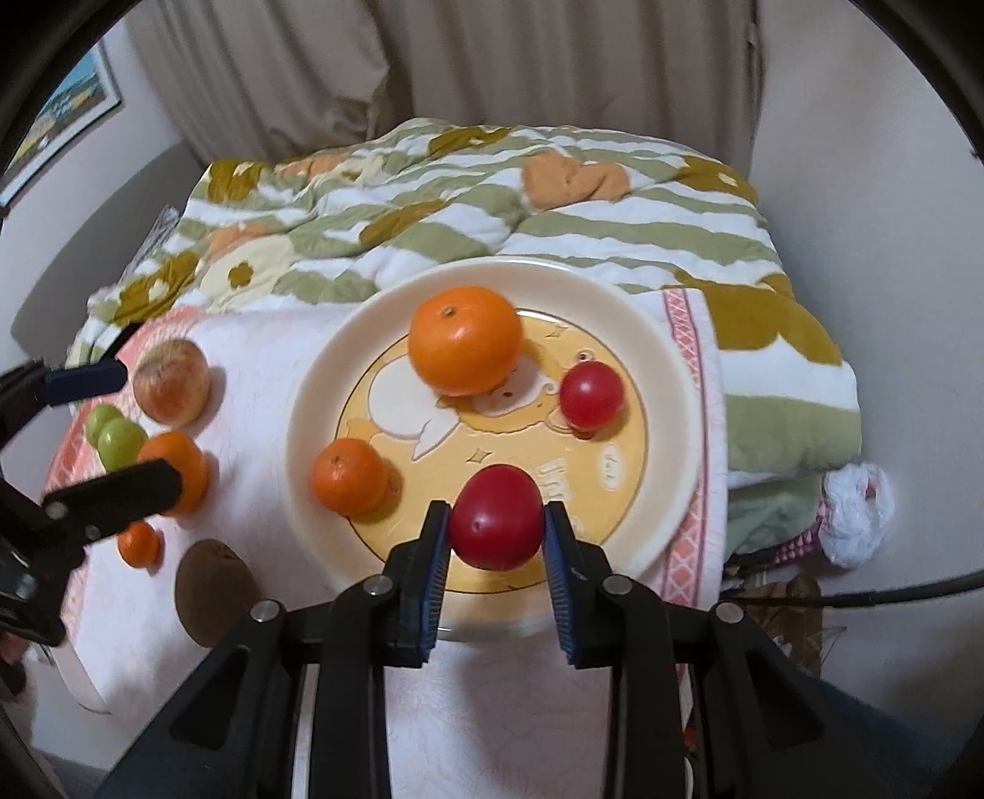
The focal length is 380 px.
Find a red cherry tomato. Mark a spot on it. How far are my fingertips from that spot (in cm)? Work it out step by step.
Where the fingertips would meet: at (496, 523), depth ≈ 12.9 cm
Red cherry tomato: at (497, 518), depth ≈ 10.7 cm
Forward = object depth - fingertip depth = 10.7 - 12.9 = -2.2 cm
Right of the fingertips ≈ 0.0 cm
Down from the fingertips ≈ -0.8 cm
Distance = √(forward² + right² + down²) = √((-2.2)² + 0.0² + (-0.8)²) = 2.3 cm
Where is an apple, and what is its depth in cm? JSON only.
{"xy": [173, 381], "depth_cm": 19.8}
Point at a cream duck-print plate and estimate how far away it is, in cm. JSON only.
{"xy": [308, 431], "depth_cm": 18.3}
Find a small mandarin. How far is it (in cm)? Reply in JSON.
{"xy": [348, 475], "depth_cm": 15.4}
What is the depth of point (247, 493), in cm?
19.8
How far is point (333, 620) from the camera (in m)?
0.062
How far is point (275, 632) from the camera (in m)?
0.056
